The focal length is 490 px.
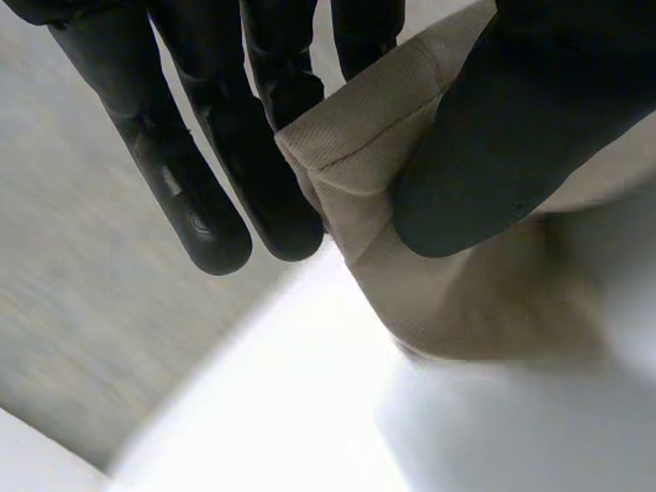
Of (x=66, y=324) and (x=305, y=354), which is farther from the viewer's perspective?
(x=66, y=324)

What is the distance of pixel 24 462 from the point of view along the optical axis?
535mm

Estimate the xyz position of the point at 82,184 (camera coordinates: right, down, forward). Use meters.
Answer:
(-0.280, -0.070, 0.566)

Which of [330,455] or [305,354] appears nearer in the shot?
[330,455]

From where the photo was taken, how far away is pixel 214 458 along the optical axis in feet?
1.36

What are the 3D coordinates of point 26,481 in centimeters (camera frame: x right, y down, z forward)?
(-32.1, 25.1, 51.6)

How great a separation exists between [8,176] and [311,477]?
482 mm

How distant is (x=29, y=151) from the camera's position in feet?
1.80

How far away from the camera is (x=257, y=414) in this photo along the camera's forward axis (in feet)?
1.35

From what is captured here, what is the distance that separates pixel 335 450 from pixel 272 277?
0.35 m

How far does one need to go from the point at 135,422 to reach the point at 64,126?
1.214 ft

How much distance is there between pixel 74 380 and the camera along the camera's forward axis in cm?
60.2

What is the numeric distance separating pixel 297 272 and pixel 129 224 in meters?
0.21

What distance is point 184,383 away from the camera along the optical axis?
2.066 ft

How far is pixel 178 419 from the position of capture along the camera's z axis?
21.91 inches

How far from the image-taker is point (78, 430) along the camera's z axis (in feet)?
2.02

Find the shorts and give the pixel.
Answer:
[472, 299]
